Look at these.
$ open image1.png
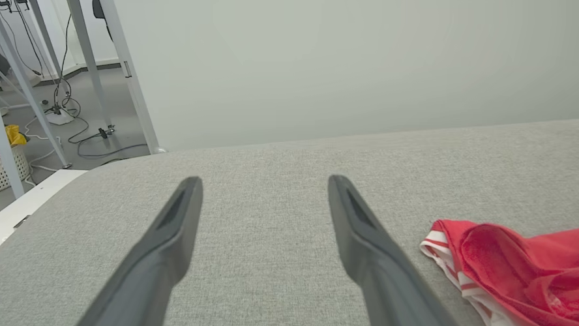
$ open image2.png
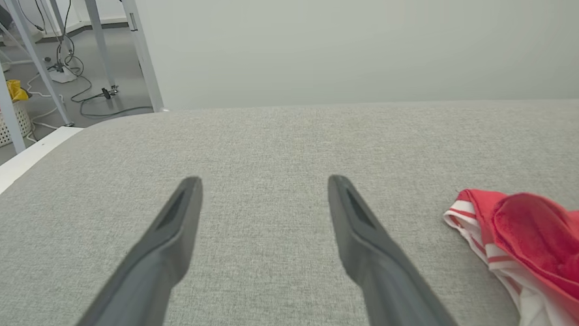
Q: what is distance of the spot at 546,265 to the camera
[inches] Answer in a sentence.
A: By my estimate, the spot at 546,265 is 7.3 in from the camera.
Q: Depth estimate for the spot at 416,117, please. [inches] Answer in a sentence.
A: From the lens, the spot at 416,117 is about 15.6 in away.
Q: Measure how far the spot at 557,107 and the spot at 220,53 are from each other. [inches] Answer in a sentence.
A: Going straight from the spot at 557,107 to the spot at 220,53 covers 21.3 in.
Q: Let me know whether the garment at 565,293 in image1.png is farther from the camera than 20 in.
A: no
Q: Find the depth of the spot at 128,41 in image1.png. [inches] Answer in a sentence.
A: The spot at 128,41 in image1.png appears at a camera distance of 24.3 in.
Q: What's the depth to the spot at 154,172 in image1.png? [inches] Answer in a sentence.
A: The spot at 154,172 in image1.png appears at a camera distance of 16.6 in.
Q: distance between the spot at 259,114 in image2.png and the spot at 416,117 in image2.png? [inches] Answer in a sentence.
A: Going straight from the spot at 259,114 in image2.png to the spot at 416,117 in image2.png covers 7.6 in.
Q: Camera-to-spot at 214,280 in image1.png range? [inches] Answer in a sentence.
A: The spot at 214,280 in image1.png is at a depth of 10.0 in.
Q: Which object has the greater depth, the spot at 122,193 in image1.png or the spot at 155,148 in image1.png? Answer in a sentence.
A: Comparing how far the spot at 122,193 in image1.png and the spot at 155,148 in image1.png are from the camera, the farther is the spot at 155,148 in image1.png.
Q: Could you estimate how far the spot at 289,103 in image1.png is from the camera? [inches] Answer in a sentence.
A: Along the camera's viewing axis, the spot at 289,103 in image1.png is 26.5 in out.
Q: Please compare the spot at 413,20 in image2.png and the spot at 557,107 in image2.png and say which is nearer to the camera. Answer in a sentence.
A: Of the spot at 413,20 in image2.png and the spot at 557,107 in image2.png, nearest the camera position is the spot at 557,107 in image2.png.
